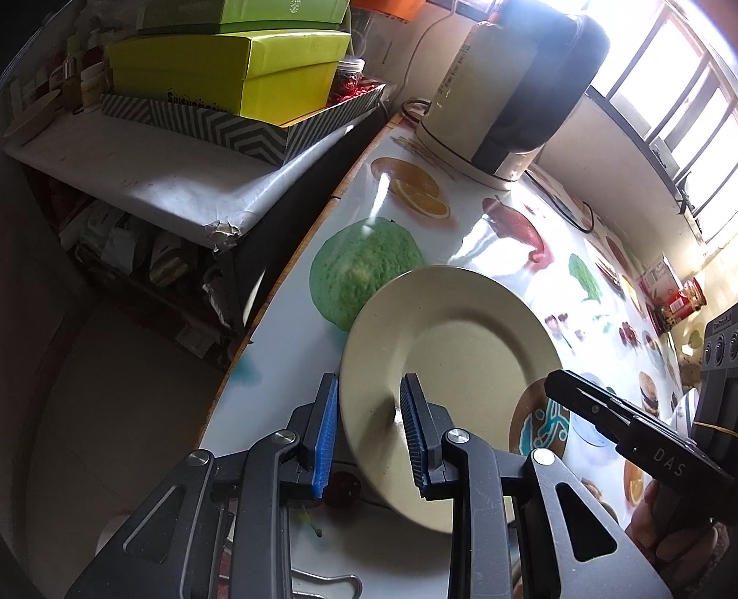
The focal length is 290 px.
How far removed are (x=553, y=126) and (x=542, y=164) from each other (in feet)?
1.299

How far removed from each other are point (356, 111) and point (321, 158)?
8.5cm

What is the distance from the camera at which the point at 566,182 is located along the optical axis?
0.466 m

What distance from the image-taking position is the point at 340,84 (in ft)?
0.882

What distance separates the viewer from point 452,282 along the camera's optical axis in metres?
0.158

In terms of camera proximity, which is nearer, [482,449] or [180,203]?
[482,449]

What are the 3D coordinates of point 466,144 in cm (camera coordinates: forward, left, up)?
(25.5, -10.2, 16.2)

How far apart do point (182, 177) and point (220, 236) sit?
7.3 cm

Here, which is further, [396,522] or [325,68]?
[325,68]

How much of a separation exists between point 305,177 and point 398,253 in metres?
0.120

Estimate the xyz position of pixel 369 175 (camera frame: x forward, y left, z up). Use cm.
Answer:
(21.8, 0.0, 10.2)

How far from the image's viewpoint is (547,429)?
0.133 m

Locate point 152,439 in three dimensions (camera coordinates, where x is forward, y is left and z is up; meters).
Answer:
(0.505, 0.552, -0.349)

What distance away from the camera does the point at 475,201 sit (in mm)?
253

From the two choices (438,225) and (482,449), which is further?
(438,225)

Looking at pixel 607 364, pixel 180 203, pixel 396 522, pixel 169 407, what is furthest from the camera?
pixel 169 407

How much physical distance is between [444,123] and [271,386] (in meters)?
0.297

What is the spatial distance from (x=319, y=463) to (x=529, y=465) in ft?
0.196

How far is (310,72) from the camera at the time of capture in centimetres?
20.1

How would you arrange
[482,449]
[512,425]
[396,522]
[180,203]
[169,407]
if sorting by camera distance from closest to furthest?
[482,449]
[396,522]
[512,425]
[180,203]
[169,407]

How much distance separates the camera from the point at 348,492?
0.346 feet

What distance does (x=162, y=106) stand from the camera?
16.8 cm

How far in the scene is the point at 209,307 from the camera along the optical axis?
1.283ft
